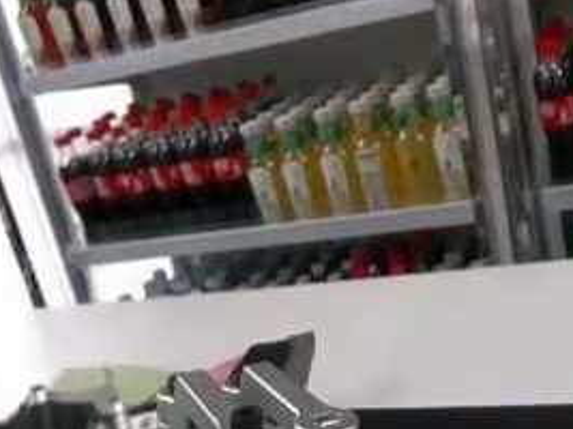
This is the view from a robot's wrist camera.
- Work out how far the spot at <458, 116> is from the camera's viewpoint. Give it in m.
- 1.079 m
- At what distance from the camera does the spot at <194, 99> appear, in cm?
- 155.6 cm
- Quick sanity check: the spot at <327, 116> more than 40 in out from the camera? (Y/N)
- Y
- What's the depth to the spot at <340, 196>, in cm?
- 128.5 cm
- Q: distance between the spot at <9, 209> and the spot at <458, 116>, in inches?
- 36.1 in
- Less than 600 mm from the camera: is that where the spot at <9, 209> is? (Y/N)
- N
